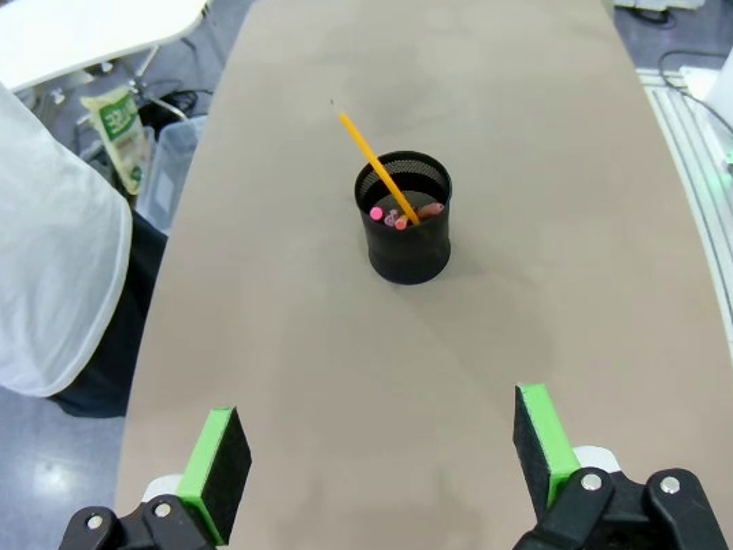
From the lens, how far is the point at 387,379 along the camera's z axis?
43.9 cm

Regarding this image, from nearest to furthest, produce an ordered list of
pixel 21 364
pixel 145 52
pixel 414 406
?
pixel 414 406, pixel 21 364, pixel 145 52

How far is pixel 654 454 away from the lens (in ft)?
1.205

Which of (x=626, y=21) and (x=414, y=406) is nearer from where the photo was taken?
(x=414, y=406)

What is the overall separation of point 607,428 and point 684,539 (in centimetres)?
36.2

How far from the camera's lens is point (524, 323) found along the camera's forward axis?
0.446 m

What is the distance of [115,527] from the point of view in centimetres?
9.5

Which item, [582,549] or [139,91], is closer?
[582,549]

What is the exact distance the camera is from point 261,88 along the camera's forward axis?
2.149 feet

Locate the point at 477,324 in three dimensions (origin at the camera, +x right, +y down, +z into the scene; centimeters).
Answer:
(10.3, 4.6, 45.2)

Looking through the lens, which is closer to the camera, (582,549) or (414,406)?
(582,549)

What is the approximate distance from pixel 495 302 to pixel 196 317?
0.301 metres

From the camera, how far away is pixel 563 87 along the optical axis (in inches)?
23.04

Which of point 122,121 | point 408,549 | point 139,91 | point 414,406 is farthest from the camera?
point 139,91

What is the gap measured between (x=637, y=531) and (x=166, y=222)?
181.6cm

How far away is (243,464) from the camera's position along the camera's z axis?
14.0 cm

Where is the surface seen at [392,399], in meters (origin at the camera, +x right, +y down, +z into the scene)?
(0.023, 0.110, 0.430)

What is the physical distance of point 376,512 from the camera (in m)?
0.384

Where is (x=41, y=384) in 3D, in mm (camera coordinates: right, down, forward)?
(-468, 158, 598)

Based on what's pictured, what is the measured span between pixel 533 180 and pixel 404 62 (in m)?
0.260

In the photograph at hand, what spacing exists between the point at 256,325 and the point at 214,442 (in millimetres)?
362

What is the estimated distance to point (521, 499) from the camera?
0.372m

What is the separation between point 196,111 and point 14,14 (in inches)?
43.21
